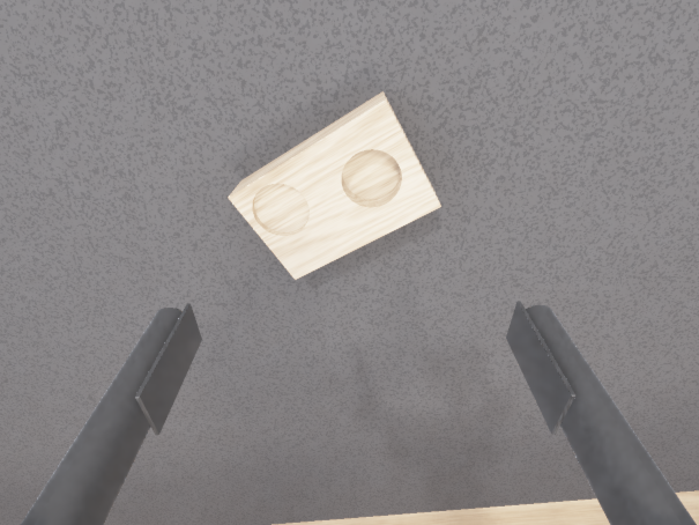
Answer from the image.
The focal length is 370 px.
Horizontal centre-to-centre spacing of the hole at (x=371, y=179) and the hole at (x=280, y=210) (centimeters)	6
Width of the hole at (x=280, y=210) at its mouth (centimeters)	4
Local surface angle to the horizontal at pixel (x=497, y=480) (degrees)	0
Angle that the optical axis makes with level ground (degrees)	57
